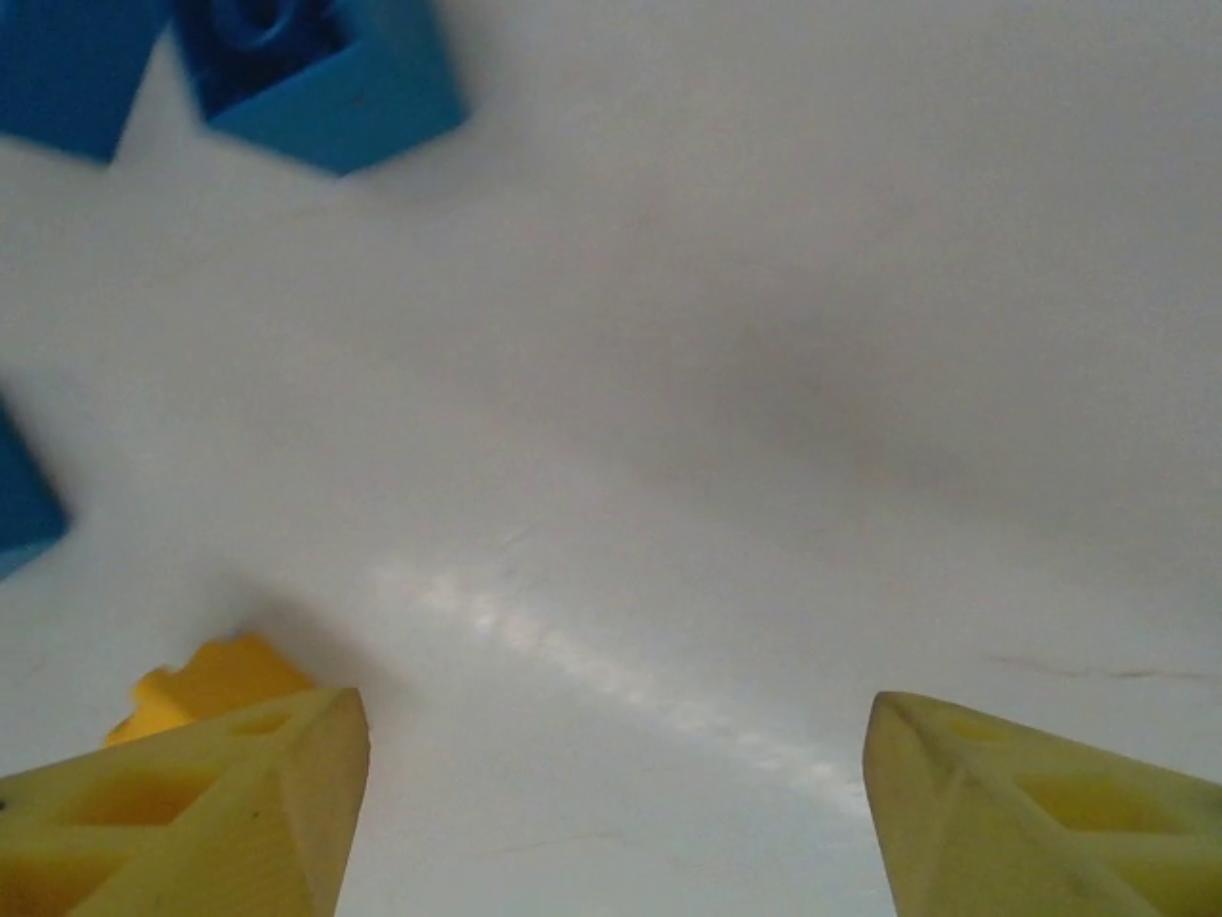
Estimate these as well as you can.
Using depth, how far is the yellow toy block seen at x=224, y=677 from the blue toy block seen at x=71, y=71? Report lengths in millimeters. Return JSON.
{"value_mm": 132}

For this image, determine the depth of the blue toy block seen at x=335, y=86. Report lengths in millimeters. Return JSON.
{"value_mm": 118}

